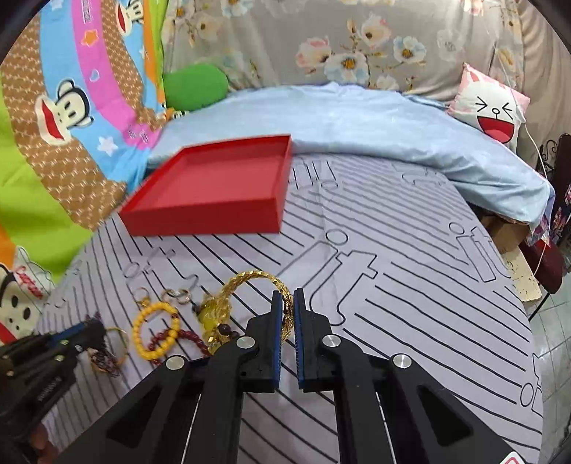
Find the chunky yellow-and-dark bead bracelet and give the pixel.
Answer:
[213,314]

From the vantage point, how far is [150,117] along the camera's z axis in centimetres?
60.8

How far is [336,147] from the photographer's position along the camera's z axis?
421 millimetres

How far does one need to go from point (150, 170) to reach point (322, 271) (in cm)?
50.9

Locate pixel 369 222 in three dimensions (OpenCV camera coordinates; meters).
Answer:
(0.106, -0.013, 0.275)

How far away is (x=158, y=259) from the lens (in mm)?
260

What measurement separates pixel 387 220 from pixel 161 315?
28.9 cm

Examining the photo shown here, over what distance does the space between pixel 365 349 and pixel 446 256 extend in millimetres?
153

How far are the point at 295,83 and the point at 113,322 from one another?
48.00 inches

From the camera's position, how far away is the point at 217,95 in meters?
0.941

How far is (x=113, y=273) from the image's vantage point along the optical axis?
24.6 cm

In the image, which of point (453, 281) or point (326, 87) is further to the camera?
point (326, 87)

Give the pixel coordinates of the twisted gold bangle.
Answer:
(246, 276)

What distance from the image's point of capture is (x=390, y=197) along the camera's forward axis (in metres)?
0.315

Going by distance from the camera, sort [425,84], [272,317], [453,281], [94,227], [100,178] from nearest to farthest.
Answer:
[272,317], [453,281], [94,227], [100,178], [425,84]

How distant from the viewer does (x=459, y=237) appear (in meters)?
0.237

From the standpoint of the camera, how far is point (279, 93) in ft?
3.033

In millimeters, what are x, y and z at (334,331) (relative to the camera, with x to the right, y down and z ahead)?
(41, 83, 176)

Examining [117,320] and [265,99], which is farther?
[265,99]
